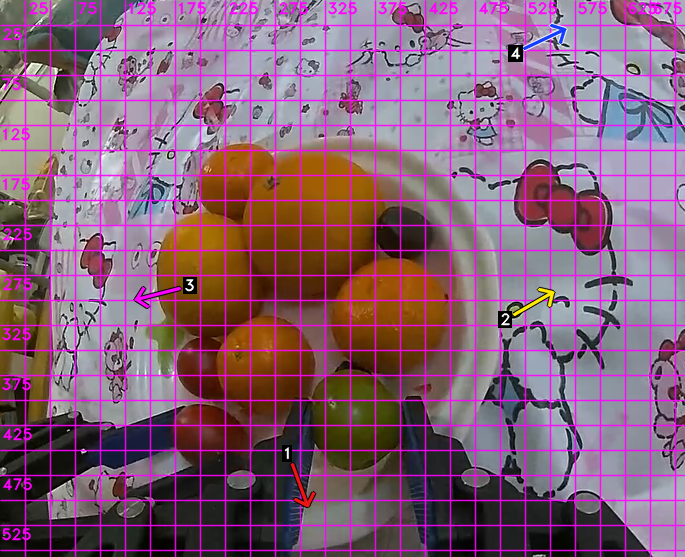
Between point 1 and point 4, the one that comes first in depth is point 1.
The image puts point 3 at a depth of 24 centimeters.
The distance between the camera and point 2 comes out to 12 centimeters.
